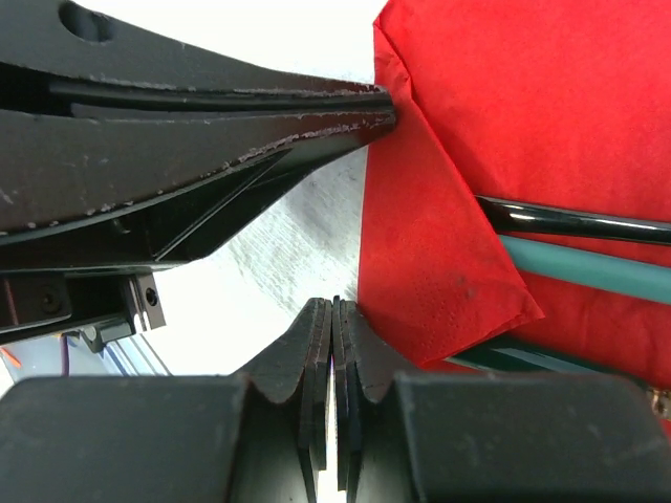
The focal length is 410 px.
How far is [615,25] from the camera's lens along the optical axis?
89mm

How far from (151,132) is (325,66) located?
8.2 cm

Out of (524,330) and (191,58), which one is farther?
(524,330)

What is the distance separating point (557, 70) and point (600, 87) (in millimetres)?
11

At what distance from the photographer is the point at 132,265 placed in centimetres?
10.7

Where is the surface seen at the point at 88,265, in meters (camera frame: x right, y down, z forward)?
(-0.054, 0.003, 0.091)

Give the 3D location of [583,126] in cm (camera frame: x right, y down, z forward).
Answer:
(6.0, -3.0, 9.7)

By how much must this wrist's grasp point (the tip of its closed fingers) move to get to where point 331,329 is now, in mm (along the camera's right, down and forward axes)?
(2, 4, -32)

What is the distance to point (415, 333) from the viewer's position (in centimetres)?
13.5

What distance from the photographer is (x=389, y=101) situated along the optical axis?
12.2 cm

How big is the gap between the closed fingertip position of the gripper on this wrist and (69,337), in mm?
412

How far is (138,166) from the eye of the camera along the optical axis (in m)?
0.08

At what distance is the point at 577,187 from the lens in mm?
101

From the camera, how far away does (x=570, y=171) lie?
3.98 inches

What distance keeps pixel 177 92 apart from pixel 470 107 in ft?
0.25

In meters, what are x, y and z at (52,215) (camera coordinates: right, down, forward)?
(-0.044, -0.006, 0.065)

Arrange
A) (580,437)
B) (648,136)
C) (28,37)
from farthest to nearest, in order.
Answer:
(648,136), (28,37), (580,437)

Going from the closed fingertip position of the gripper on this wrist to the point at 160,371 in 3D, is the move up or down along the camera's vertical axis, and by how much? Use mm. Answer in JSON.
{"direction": "down", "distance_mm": 72}

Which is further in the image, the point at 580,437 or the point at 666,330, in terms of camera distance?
the point at 666,330

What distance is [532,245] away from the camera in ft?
0.35

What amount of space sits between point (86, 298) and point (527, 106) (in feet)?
0.43

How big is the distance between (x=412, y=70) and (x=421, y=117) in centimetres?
1.5

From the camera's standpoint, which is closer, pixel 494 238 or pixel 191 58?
pixel 191 58

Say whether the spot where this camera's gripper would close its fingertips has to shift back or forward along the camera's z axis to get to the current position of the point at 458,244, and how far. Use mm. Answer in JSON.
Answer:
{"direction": "back", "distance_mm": 28}

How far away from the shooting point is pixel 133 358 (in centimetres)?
33.6

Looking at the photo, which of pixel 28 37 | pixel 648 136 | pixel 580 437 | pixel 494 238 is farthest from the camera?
pixel 494 238

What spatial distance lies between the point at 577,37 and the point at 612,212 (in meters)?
0.04
